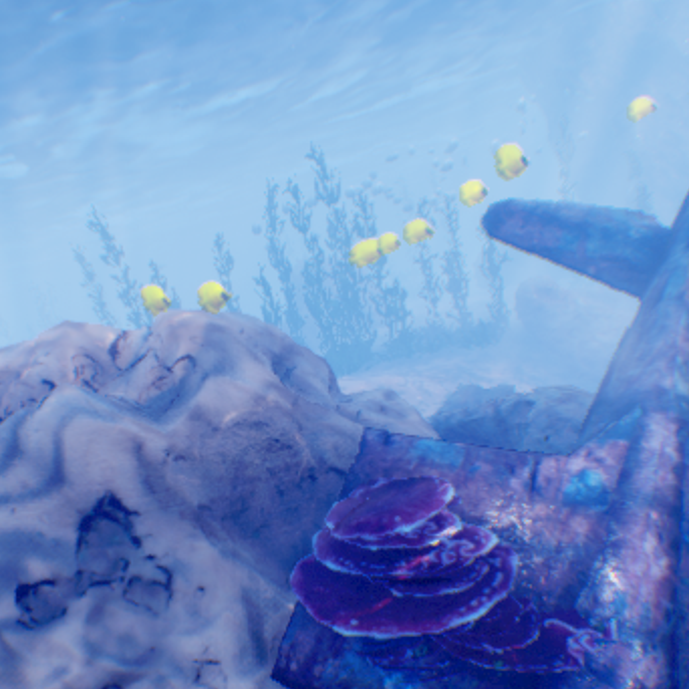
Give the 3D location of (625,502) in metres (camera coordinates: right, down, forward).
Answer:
(2.41, 1.43, 5.80)

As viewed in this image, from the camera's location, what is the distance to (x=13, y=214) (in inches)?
1726

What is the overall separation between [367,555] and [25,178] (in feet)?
121

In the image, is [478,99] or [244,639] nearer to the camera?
[244,639]

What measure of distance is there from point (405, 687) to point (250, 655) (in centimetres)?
131

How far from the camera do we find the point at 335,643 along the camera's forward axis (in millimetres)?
5078

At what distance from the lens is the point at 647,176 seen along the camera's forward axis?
35.7 meters

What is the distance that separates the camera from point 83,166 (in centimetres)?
3658

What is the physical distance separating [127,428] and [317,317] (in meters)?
18.8

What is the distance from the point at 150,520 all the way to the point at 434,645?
272 centimetres

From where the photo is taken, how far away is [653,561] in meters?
5.43

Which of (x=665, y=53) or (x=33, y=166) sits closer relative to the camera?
(x=33, y=166)

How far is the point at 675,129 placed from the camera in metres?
35.8

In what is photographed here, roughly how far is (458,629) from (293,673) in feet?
4.52

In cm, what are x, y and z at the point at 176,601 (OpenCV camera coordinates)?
(-147, 225, 521)

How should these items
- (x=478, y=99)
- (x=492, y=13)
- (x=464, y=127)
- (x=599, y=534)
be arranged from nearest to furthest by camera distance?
(x=599, y=534) → (x=492, y=13) → (x=478, y=99) → (x=464, y=127)

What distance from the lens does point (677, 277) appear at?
8140mm

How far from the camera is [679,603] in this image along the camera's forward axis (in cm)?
533

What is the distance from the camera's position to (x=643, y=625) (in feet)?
16.6

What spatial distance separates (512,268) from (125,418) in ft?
121

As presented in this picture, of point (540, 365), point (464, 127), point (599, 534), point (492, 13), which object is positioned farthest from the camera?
point (464, 127)

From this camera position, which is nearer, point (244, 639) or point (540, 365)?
point (244, 639)

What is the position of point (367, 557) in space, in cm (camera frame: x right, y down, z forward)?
(17, 170, 494)
